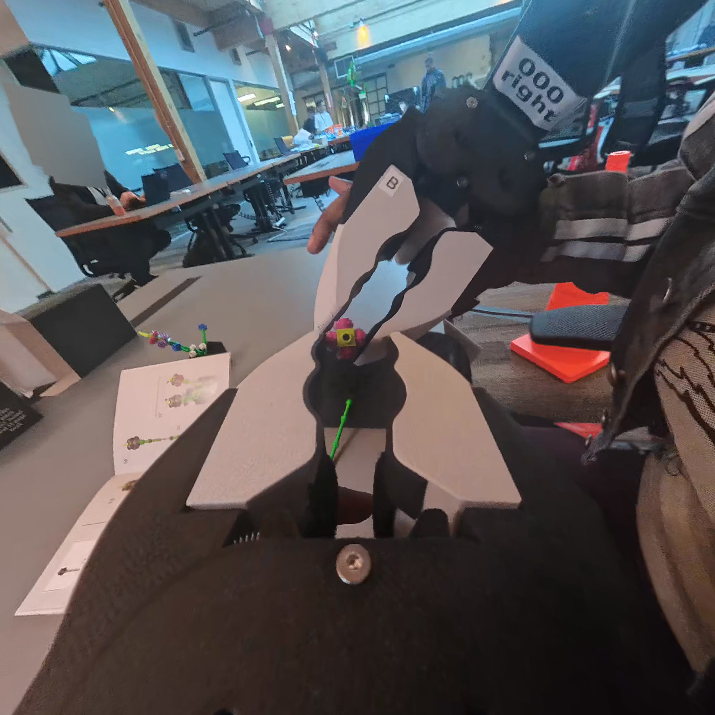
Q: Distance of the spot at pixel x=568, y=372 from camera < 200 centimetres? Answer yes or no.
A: yes
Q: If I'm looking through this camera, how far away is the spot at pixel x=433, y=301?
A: about 14.9 centimetres
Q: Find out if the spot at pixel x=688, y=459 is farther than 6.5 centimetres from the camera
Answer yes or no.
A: yes
